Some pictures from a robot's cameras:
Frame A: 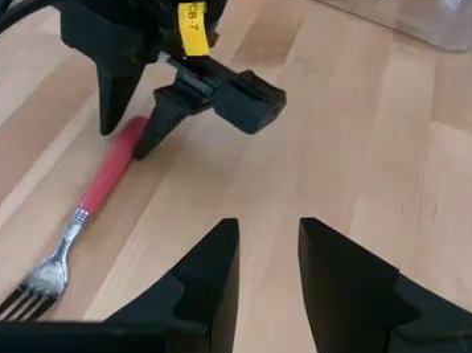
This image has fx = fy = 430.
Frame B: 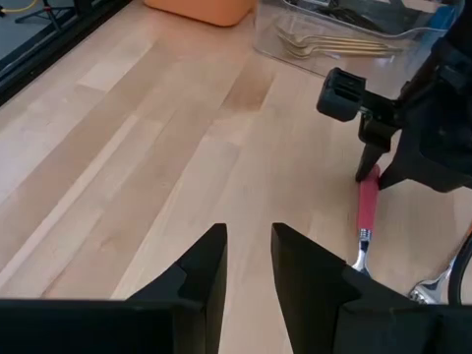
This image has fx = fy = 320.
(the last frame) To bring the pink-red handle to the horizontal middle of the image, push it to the left.
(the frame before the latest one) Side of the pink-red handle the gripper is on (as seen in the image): right
